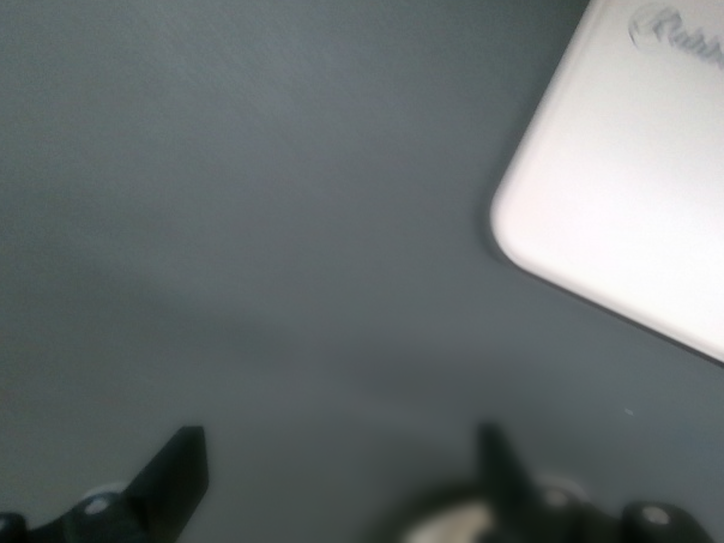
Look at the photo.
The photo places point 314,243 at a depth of 12.5 in.
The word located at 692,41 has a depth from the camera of 11.2 in.
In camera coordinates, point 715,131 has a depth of 11.4 in.
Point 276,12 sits 11.9 in from the camera.
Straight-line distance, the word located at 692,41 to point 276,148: 10.7 in.
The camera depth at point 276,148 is 12.3 in.
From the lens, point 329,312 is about 12.7 in away.
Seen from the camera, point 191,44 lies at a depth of 12.2 in.
